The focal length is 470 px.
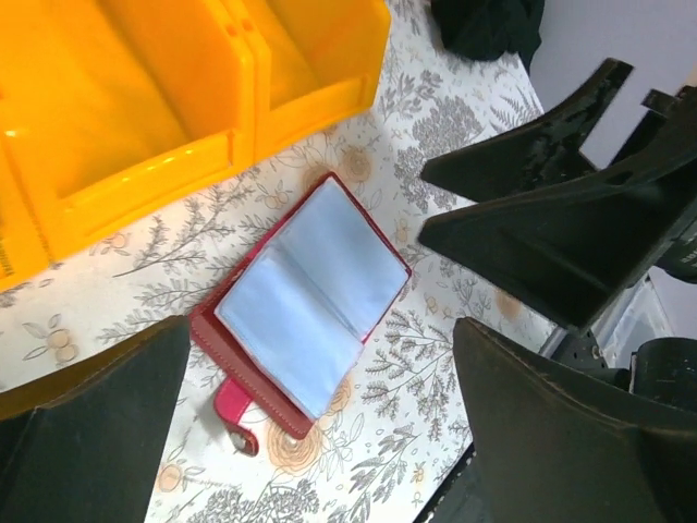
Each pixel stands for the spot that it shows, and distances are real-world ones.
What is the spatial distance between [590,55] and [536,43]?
66 millimetres

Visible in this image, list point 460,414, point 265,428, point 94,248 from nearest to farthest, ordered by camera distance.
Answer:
point 94,248
point 265,428
point 460,414

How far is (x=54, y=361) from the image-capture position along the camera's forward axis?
0.716ft

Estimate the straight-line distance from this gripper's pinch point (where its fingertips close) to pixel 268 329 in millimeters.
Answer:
137

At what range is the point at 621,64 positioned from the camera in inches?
9.96

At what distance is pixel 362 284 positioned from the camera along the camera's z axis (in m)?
0.333

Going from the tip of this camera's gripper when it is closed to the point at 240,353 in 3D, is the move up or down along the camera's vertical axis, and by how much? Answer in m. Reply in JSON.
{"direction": "down", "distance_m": 0.033}

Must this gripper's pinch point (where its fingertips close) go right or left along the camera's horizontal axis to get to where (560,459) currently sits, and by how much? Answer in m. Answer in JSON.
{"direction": "right", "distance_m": 0.046}

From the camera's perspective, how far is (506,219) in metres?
0.197

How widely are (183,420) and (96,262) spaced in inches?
3.79

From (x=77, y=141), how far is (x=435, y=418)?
306mm

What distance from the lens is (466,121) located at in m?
0.474

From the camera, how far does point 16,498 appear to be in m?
0.065

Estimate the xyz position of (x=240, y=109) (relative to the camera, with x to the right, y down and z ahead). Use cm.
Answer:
(-5.7, -7.9, 24.2)

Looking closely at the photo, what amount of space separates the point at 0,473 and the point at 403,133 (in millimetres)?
388

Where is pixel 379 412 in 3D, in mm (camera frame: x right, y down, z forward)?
(22, 107, 333)

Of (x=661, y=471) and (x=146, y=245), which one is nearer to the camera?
(x=661, y=471)

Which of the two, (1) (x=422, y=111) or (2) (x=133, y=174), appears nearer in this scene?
(2) (x=133, y=174)

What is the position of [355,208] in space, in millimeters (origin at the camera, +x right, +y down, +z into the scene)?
(5, -39, 344)

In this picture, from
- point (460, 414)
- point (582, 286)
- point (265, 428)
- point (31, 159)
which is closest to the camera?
point (31, 159)

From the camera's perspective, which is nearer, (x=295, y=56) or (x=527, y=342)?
(x=295, y=56)

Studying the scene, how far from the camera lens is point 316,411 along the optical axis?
11.19 inches

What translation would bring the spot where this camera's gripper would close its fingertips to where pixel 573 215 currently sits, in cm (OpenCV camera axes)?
(9.8, -3.9, 4.2)

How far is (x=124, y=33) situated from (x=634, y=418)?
30.7 cm

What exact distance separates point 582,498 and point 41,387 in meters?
0.098

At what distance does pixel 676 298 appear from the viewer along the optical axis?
653mm

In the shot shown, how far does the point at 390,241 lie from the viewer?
373 mm
